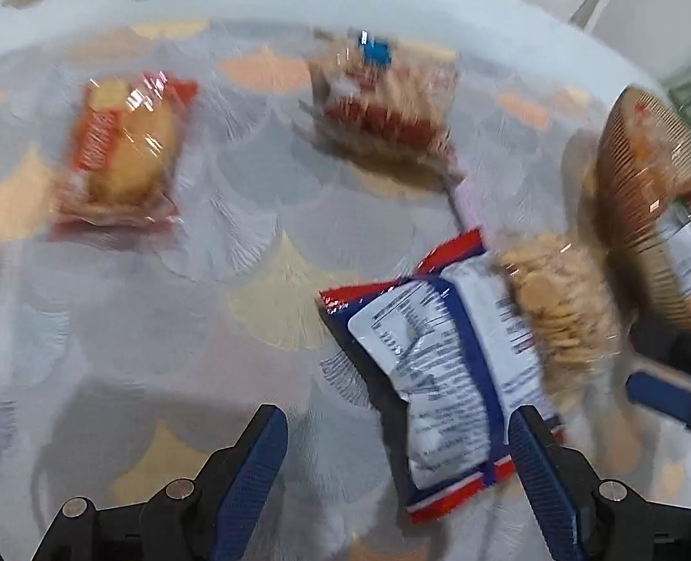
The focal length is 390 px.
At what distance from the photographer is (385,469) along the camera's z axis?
153mm

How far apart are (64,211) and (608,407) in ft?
1.031

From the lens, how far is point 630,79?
451 mm

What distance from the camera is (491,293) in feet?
0.536

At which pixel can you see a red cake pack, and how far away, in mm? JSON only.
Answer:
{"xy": [119, 149], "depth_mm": 132}

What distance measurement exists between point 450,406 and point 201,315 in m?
0.104

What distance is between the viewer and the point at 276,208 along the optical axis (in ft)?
0.570

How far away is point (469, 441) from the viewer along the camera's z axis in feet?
0.466

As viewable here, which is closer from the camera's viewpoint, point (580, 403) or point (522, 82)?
point (580, 403)

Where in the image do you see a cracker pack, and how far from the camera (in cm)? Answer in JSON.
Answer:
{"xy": [381, 98], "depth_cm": 17.1}

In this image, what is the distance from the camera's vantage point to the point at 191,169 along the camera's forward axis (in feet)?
0.545

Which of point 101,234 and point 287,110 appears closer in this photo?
point 101,234

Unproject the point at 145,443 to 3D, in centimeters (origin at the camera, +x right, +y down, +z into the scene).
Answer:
(-7.9, 6.0, 12.8)

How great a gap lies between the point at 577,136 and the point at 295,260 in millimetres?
272

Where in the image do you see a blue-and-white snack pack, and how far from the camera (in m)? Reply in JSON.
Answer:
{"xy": [445, 366], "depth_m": 0.144}

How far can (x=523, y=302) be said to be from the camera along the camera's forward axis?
0.163 m

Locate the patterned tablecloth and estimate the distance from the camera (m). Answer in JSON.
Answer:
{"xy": [144, 328], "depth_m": 0.141}

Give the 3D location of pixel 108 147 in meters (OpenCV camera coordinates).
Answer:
(-0.096, -0.054, 0.131)

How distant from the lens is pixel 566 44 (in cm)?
38.4

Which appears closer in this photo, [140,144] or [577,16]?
[140,144]

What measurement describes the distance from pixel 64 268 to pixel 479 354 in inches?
6.99

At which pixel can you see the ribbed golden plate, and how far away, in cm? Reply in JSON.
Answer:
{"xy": [636, 200], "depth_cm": 19.5}
